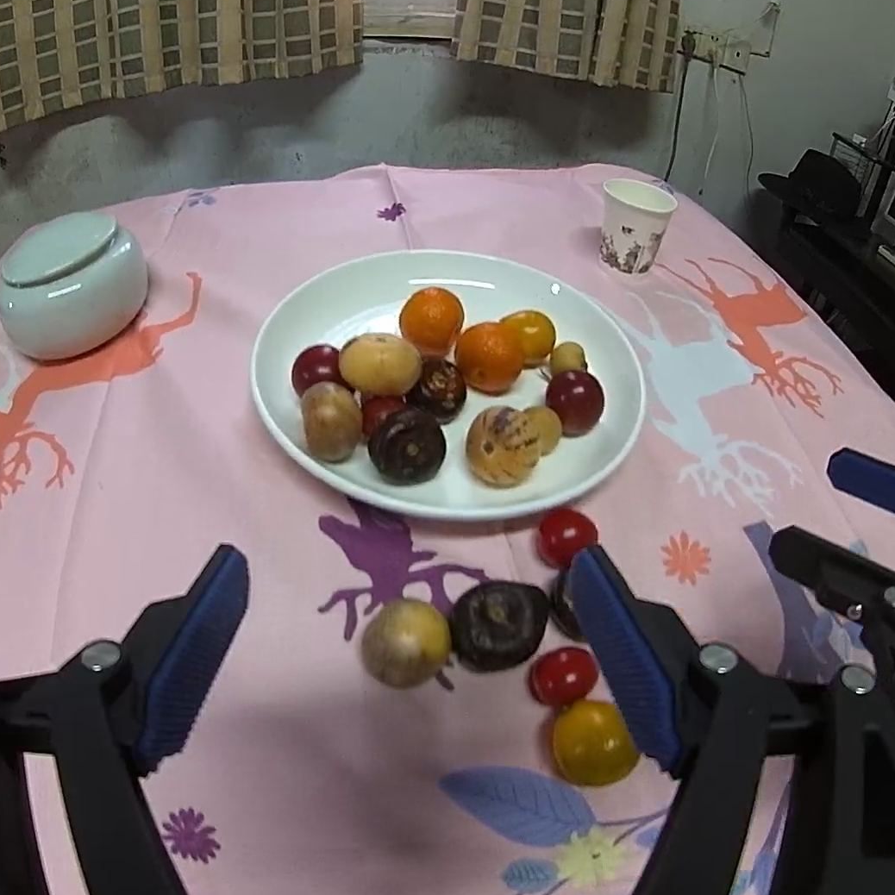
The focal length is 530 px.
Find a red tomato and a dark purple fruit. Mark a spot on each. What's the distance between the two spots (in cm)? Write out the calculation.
Red tomato: at (568, 538), depth ~ 25.7 cm
Dark purple fruit: at (499, 627), depth ~ 22.4 cm
Gap in the image plane ~ 5.2 cm
Depth gap = 25.7 - 22.4 = 3.3 cm
Straight-line distance = sqrt(gap in the image plane**2 + depth gap**2) = sqrt(5.2**2 + 3.3**2) = 6.2 cm
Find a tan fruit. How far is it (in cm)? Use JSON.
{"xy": [406, 644], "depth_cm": 21.0}
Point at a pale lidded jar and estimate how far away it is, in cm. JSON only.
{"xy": [72, 291], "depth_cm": 33.4}
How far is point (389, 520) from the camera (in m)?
0.288
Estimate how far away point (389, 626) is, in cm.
21.8
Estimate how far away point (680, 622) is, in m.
0.085
